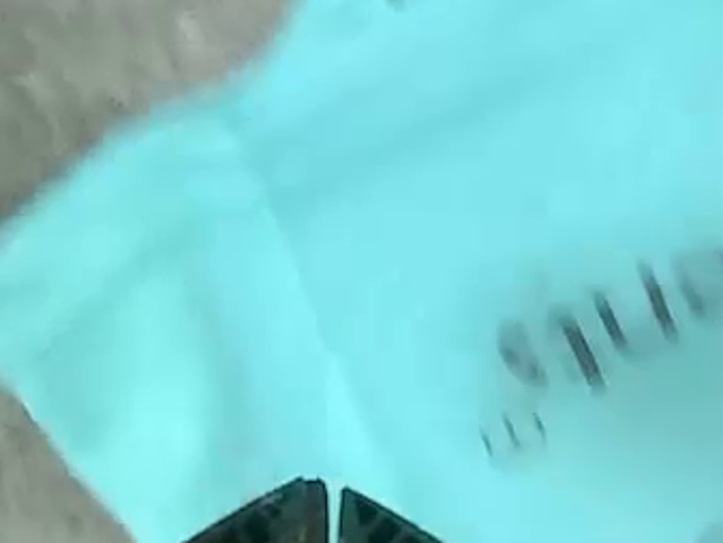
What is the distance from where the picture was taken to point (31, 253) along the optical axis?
0.186 metres

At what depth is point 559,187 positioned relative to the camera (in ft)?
0.583

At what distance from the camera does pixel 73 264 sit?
7.36 inches

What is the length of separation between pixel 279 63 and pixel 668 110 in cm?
6.9

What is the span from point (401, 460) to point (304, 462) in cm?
2.0

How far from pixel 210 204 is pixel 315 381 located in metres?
0.040

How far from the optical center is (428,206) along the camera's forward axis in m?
0.180

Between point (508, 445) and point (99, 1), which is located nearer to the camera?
point (99, 1)

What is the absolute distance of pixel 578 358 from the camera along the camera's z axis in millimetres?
188

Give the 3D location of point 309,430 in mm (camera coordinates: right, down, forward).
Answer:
(-11, 32, 194)

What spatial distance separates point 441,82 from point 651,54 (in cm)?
3.7

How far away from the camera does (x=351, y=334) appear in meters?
0.188

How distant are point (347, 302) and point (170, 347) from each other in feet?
0.120

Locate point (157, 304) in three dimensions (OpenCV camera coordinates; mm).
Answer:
(-40, 7, 189)

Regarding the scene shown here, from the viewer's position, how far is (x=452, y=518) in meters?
0.199

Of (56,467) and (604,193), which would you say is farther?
(56,467)

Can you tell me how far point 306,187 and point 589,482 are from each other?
84 mm

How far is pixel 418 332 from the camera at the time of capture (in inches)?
7.37

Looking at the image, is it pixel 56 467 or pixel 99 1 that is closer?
pixel 99 1

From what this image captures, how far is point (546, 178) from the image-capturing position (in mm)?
177

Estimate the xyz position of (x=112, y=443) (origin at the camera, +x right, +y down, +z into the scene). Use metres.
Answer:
(-0.051, 0.036, 0.199)
